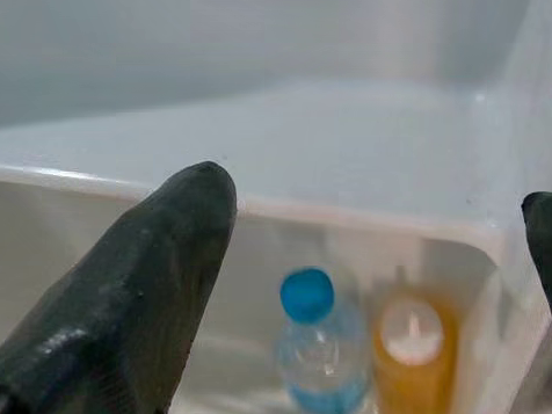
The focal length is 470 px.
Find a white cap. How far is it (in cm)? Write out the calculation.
Location: (412, 334)
Opposite edges: (403, 298), (418, 365)
Apparent size = √((418 − 403)² + (365 − 298)²) = 69 px
Physical size ≈ 3.8 cm
Distance = focal length × physical size / apparent size = 470 × 3.8 / 69 = 25.9 cm
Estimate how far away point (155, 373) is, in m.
0.06
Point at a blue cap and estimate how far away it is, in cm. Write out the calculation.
Location: (306, 293)
Opposite edges: (307, 269), (307, 322)
Apparent size = 322 − 269 = 53 px
Physical size ≈ 3.0 cm
Distance = focal length × physical size / apparent size = 470 × 3.0 / 53 = 26.6 cm
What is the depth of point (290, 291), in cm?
26.8
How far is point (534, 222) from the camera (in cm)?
9.7
